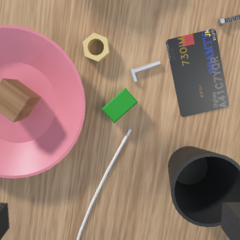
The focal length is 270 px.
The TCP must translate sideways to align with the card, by 9 centimeters right.
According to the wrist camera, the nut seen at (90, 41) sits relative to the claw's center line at 9 centimeters up.
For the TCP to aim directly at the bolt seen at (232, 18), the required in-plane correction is 12 centimeters right and 11 centimeters up.
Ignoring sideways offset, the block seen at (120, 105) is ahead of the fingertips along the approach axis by 19 centimeters.
